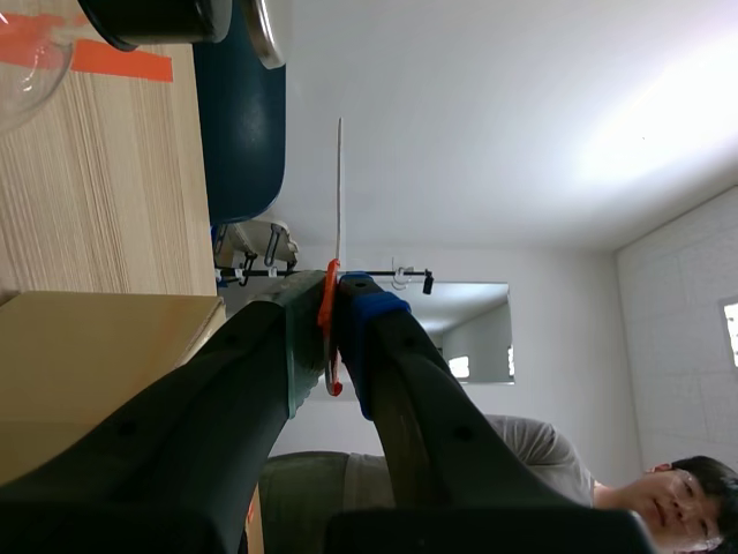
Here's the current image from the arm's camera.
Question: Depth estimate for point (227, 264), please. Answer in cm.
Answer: About 228.8 cm.

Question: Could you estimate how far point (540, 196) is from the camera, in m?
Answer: I'd say 2.037 m.

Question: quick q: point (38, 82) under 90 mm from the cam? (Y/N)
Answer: N

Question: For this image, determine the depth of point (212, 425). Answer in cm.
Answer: Estimated at 7.3 cm.

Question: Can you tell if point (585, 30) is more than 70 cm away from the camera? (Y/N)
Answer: Y

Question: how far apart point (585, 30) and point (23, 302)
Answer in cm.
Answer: About 133.8 cm apart.

